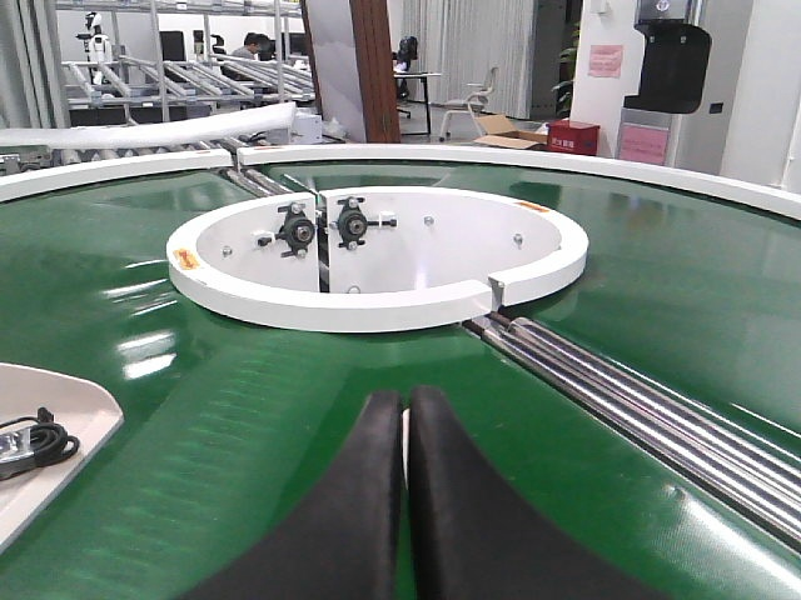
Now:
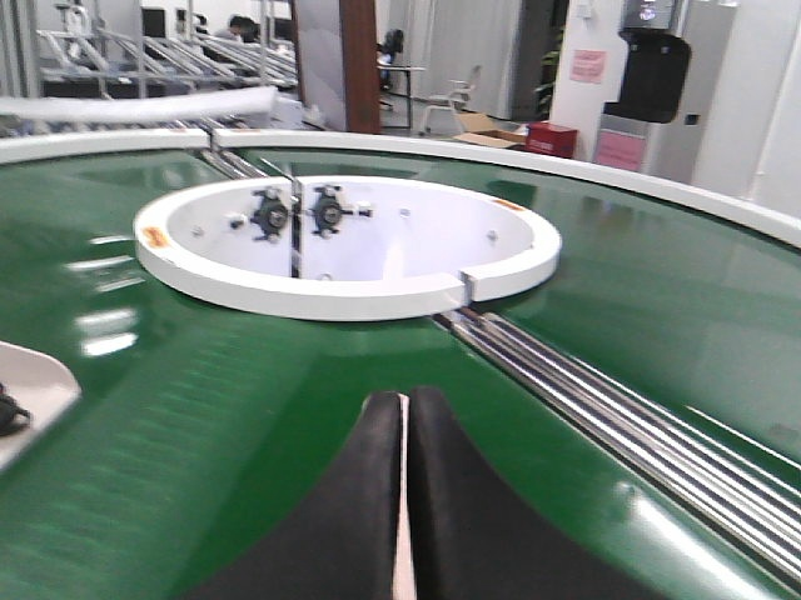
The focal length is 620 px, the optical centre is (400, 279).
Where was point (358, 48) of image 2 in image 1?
[373, 58]
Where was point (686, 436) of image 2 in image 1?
[734, 436]
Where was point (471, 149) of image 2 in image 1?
[491, 152]
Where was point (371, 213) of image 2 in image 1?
[395, 222]
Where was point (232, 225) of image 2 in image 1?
[259, 242]
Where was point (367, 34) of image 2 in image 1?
[381, 43]
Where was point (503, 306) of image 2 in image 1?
[534, 310]
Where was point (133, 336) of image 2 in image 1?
[171, 358]
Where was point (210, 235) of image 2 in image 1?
[239, 254]
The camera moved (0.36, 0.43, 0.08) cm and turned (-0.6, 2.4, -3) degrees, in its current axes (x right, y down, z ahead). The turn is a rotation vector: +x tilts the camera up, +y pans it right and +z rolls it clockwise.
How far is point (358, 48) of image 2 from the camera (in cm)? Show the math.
Same point in image 1: (373, 58)
Lens distortion: small
With the camera's turn undone = (373, 58) rotated by (0.6, -2.4, 3) degrees = (359, 48)
Shift in x = 359 − 358 = 1 px, too small to triangulate
Depth ≈ 206.5 cm
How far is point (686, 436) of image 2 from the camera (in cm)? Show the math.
Same point in image 1: (734, 436)
Lens distortion: small
With the camera's turn undone = (734, 436) rotated by (0.6, -2.4, 3) degrees = (692, 442)
Shift in x = 692 − 686 = 6 px, too small to triangulate
Depth ≈ 55.9 cm
